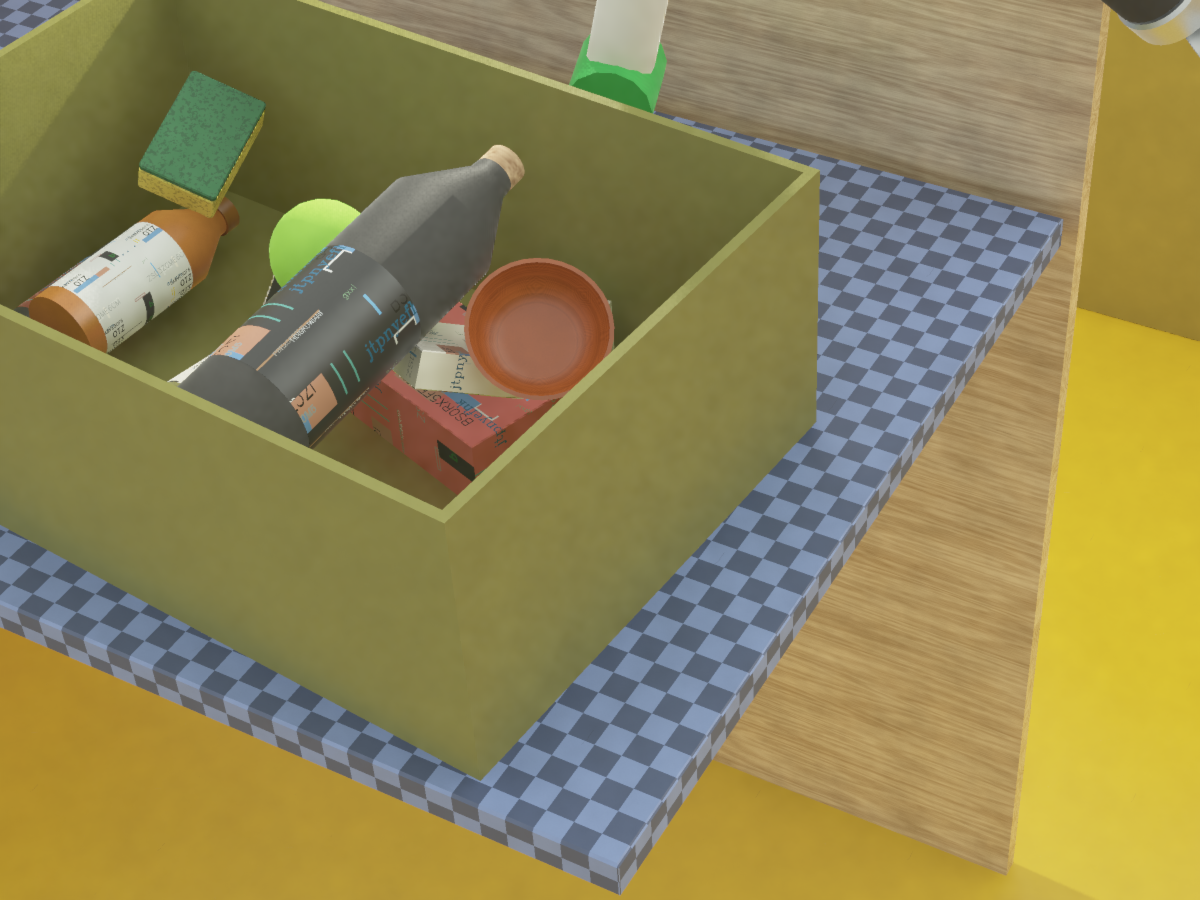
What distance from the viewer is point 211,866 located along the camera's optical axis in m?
2.397

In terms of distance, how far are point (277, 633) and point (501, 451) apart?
0.214m

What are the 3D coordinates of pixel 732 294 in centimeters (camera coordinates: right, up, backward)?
(8.5, 10.0, -139.8)

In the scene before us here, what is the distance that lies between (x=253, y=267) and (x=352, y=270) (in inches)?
15.10

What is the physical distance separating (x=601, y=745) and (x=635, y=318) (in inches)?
15.18

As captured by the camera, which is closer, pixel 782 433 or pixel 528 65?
pixel 782 433

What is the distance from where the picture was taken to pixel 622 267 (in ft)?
5.253

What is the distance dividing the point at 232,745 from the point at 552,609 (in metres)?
1.269

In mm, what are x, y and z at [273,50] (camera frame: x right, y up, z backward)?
(-254, 311, -1697)

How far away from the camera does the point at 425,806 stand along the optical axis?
53.78 inches

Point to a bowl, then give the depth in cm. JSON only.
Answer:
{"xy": [538, 328], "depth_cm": 146.9}

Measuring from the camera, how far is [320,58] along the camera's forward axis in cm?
166.9

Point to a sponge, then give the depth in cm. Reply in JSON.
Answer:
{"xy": [201, 144], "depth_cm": 165.9}

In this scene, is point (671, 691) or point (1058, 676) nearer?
point (671, 691)

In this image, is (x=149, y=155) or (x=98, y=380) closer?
(x=98, y=380)

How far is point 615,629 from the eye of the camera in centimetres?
143.1

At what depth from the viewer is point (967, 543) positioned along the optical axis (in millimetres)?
2053

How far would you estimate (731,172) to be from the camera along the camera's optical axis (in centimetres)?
147.8

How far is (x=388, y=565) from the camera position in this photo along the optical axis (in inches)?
49.80
